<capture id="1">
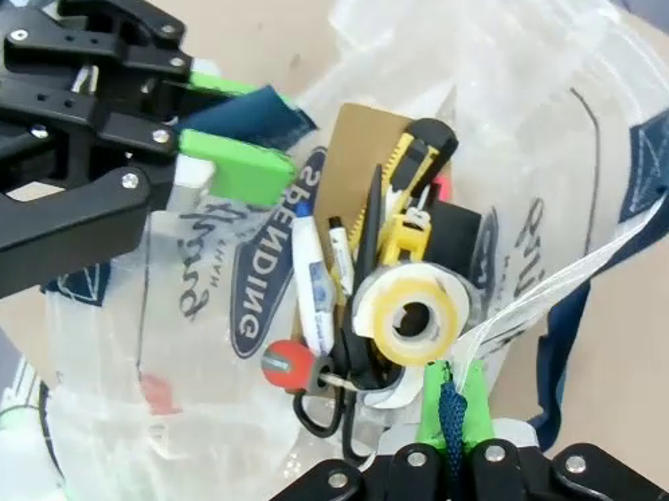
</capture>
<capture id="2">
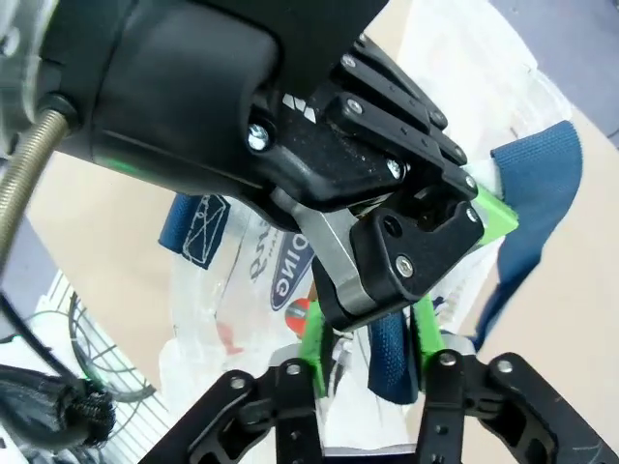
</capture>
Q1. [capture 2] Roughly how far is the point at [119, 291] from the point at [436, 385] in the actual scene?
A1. about 411 millimetres

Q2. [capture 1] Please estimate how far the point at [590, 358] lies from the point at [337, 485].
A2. about 293 millimetres

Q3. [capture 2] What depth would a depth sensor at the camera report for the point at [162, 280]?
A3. about 389 millimetres

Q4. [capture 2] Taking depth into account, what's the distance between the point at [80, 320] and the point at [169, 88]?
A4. about 667 millimetres

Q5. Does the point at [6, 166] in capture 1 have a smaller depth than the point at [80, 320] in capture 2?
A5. yes

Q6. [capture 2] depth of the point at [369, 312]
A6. about 92 millimetres

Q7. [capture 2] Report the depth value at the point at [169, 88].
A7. about 74 millimetres

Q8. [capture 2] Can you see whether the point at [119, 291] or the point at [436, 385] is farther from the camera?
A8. the point at [119, 291]

